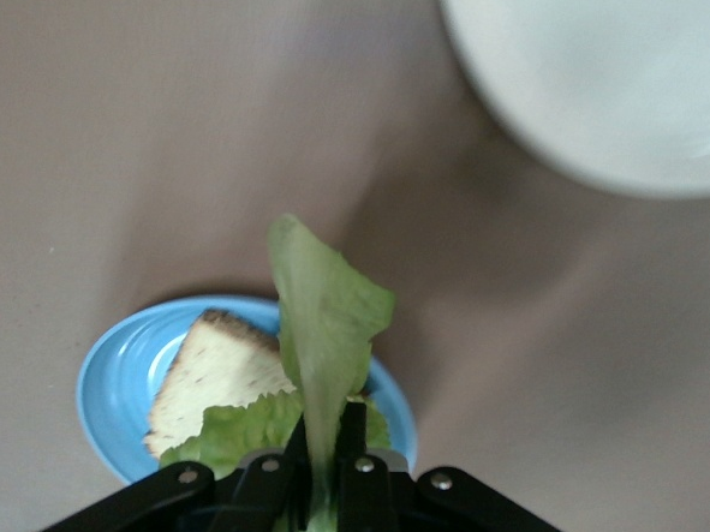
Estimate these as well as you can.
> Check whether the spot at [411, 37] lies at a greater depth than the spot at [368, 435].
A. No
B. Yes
B
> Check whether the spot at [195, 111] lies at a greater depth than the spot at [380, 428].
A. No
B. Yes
B
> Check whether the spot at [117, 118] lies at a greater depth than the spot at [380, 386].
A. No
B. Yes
A
